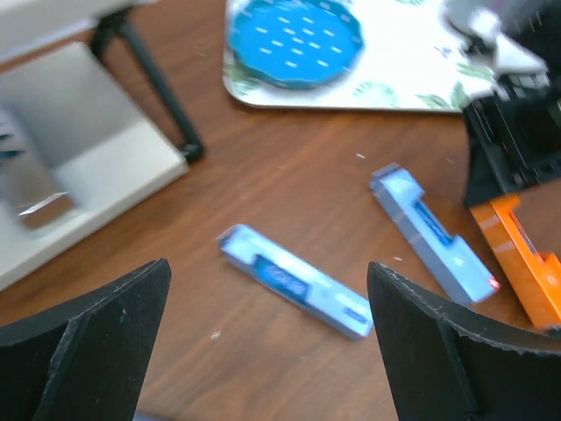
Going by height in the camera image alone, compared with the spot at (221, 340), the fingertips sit higher.
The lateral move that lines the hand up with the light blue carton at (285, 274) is 8 mm right.
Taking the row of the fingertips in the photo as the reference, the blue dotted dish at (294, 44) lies above it.
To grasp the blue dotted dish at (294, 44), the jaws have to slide right.
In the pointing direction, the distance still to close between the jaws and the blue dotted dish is 431 mm.
